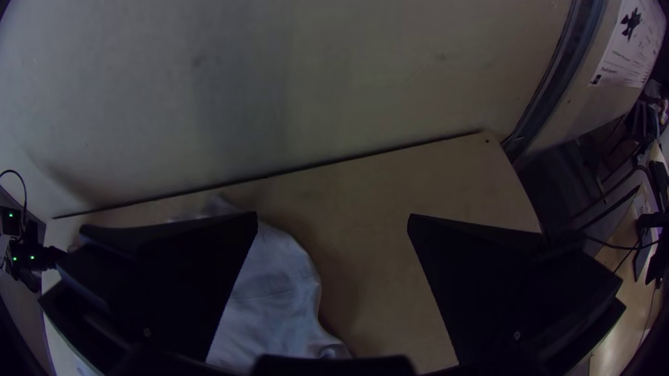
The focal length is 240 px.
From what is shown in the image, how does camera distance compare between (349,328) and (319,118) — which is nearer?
(349,328)

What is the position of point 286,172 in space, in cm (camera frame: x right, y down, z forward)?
(-6.8, 1.9, 34.4)

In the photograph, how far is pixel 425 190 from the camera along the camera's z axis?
295 mm

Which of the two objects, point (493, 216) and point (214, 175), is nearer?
point (493, 216)

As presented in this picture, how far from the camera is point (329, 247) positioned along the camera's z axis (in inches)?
10.49

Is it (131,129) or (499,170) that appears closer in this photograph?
(131,129)

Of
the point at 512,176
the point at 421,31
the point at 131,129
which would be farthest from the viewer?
the point at 512,176

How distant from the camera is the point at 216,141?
274 mm

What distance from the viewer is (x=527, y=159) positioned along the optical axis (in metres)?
0.496

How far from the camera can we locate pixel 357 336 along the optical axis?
20.5 cm

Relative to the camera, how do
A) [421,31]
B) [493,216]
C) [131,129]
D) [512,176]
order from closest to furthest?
[421,31] < [131,129] < [493,216] < [512,176]

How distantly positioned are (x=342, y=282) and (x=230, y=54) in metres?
0.261

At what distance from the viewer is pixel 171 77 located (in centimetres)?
19.1

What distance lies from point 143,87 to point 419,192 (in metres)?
0.352

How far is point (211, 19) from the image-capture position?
15.8cm

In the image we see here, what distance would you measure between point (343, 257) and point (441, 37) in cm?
26.6

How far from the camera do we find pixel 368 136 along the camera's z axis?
32.0 cm

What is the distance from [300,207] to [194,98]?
182 mm

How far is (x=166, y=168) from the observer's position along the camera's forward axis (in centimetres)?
29.4

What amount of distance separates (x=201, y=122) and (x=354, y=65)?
0.599 ft

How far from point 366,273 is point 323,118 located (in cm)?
18.6

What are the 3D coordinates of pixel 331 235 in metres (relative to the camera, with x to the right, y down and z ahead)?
(-0.002, 0.091, 0.275)

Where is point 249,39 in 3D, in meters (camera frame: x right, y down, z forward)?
(-0.074, -0.106, 0.183)
